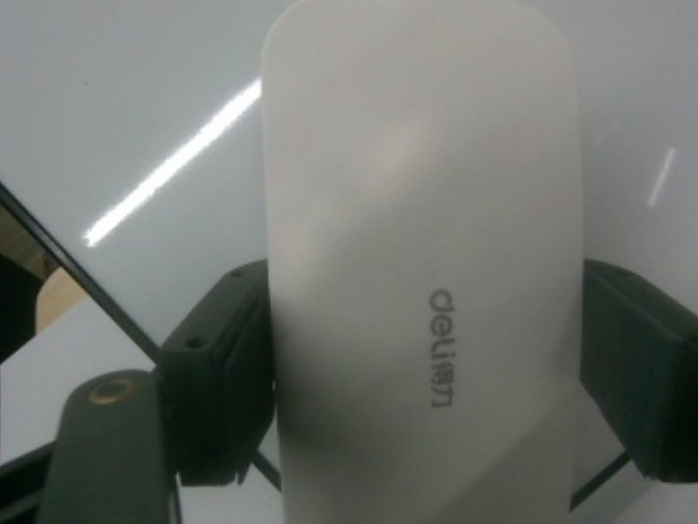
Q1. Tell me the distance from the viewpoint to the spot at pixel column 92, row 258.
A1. 11.0 centimeters

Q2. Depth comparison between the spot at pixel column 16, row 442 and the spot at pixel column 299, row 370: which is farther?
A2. the spot at pixel column 16, row 442

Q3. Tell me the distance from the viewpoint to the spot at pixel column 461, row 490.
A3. 9.3 centimeters

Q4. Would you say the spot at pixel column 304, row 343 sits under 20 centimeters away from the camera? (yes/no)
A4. yes

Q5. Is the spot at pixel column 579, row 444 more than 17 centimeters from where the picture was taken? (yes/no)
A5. no

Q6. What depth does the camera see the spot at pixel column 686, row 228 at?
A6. 12.0 centimeters

